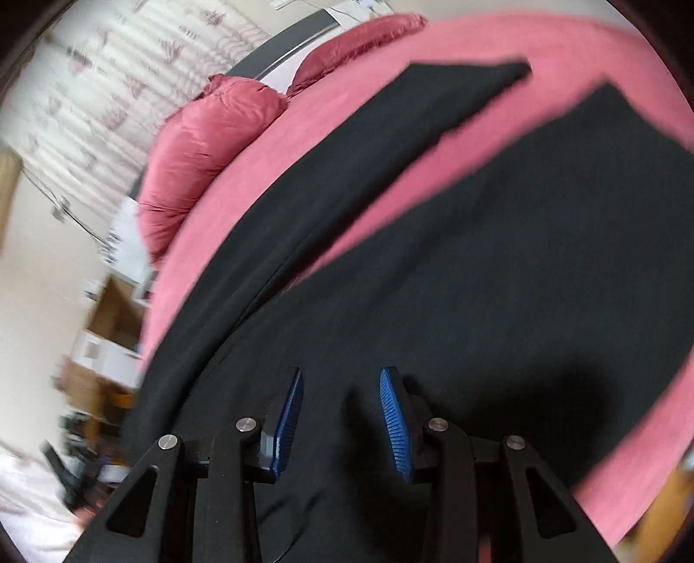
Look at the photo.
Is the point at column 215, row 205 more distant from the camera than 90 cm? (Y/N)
N.
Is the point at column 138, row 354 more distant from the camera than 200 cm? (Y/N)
N.
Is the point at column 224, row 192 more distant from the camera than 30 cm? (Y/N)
Y.
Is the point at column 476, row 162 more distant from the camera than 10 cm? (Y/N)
Y.
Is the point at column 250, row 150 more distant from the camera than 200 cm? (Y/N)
N.
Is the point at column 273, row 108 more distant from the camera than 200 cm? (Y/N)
N.
